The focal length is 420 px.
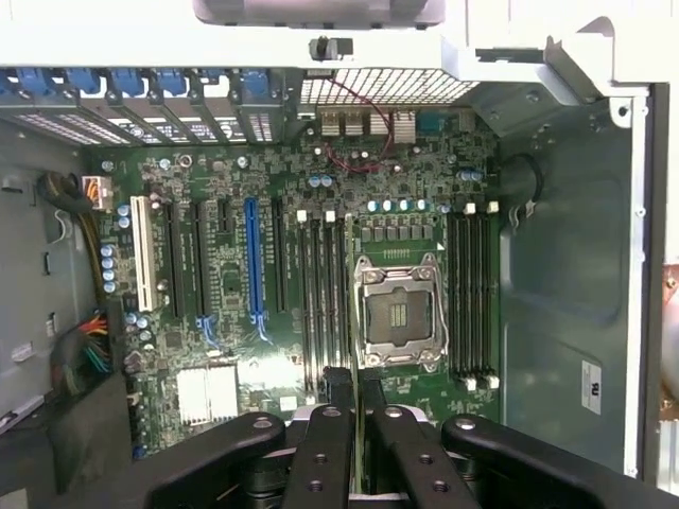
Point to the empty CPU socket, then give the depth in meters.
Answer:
(402, 313), 0.352 meters

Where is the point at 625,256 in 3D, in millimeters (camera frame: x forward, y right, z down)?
(217, 150, -2)

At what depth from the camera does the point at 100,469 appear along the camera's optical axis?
0.856 ft

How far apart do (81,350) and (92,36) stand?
0.194m

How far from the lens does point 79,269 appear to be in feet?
0.979

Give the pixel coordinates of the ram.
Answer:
[351, 297]

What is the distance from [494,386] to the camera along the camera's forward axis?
1.152ft

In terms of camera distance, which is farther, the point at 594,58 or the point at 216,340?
the point at 216,340

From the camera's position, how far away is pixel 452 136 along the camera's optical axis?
1.141 feet

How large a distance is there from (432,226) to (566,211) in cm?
10.6

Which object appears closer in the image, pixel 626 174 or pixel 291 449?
pixel 291 449

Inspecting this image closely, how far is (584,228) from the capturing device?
253 mm

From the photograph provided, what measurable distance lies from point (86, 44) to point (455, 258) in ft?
0.946

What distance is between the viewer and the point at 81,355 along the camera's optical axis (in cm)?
27.2

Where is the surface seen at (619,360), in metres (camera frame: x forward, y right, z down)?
(0.233, 0.158, 0.057)

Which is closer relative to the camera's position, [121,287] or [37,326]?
[37,326]

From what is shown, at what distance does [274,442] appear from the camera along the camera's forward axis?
97 mm

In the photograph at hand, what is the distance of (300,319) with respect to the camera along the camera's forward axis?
0.342 metres

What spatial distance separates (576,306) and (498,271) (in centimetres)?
9.9
